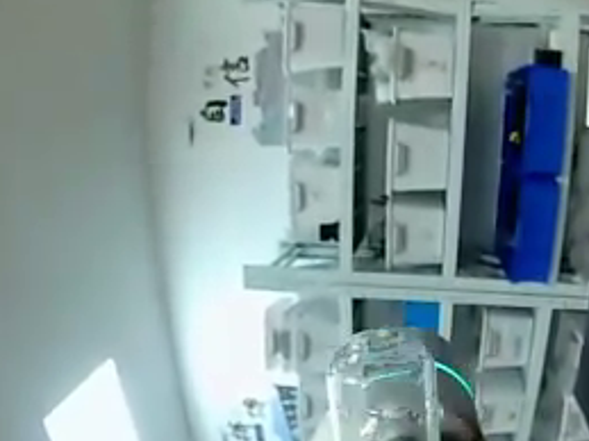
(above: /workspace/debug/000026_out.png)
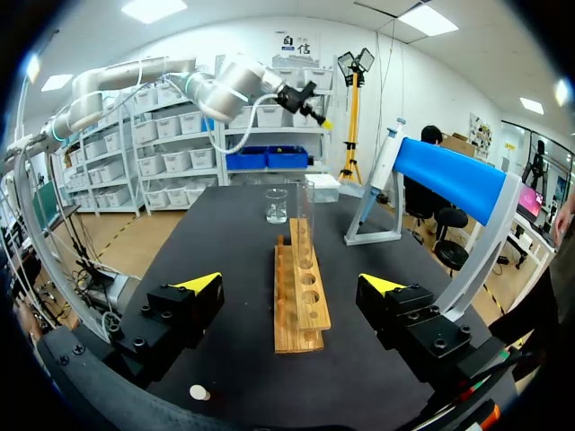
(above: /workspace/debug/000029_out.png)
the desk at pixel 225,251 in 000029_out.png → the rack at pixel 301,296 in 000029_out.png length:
0.26 m
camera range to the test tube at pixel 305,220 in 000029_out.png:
0.22 m
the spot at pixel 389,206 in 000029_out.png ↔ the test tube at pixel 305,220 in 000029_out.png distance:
2.56 m
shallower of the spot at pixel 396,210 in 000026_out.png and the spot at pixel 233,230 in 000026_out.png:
the spot at pixel 396,210 in 000026_out.png
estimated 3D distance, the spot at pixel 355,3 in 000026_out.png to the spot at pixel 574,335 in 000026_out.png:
1.69 m
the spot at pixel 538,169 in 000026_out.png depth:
1.59 m
